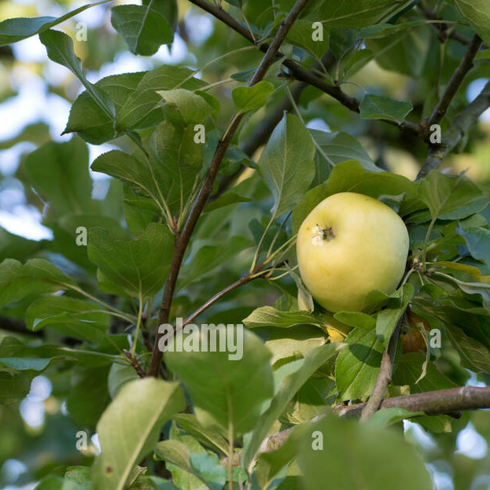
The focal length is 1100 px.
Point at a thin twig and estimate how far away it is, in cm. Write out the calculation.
Pixel: (381, 377)
Edge pixels: (366, 419), (404, 314)
Apparent size = √((404 − 366)² + (419 − 314)²) = 112 px
True size ≈ 6.7 cm
Depth = focal length × true size / apparent size = 1100 × 6.7 / 112 = 65.8 cm
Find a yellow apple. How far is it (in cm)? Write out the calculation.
Pixel: (351, 251)
Edge pixels: (317, 300), (383, 204)
Apparent size = √((383 − 317)² + (300 − 204)²) = 116 px
True size ≈ 7.2 cm
Depth = focal length × true size / apparent size = 1100 × 7.2 / 116 = 68.3 cm
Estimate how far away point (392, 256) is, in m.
0.68
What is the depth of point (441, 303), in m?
0.72
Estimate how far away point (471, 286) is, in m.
0.68
